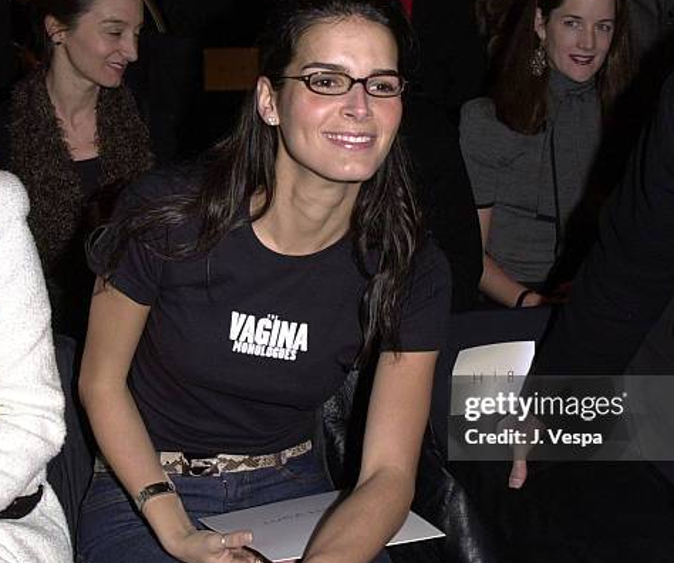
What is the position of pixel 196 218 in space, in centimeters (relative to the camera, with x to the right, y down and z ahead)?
(-23, -11, 208)

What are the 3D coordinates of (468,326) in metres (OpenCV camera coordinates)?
(0.26, 0.09, 2.46)

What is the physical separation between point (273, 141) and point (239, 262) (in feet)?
0.73

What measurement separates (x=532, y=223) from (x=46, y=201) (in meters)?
1.37

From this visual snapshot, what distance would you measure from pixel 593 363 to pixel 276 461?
0.58 m

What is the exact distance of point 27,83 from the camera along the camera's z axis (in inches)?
136

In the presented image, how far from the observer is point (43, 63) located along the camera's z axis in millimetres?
3509

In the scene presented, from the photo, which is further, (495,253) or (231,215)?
(495,253)

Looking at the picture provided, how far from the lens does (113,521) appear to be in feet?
6.72

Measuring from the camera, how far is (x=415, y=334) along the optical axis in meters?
2.08

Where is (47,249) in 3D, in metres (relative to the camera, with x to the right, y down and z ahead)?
(-0.75, -0.08, 3.22)

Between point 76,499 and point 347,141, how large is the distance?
797 mm

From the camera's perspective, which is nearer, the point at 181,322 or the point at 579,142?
the point at 181,322

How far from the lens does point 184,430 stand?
2134mm

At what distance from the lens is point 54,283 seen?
3139 millimetres

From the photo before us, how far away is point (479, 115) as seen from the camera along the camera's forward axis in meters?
3.57

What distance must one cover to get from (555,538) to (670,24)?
2693 mm

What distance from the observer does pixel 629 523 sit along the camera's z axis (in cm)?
231

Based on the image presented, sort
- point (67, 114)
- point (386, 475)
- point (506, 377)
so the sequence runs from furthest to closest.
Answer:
point (67, 114) > point (506, 377) > point (386, 475)

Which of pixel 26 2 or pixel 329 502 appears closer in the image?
pixel 329 502

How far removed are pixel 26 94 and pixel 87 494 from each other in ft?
5.31

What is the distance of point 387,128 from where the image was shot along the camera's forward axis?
202 cm

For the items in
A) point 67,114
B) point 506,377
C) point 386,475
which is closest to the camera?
point 386,475
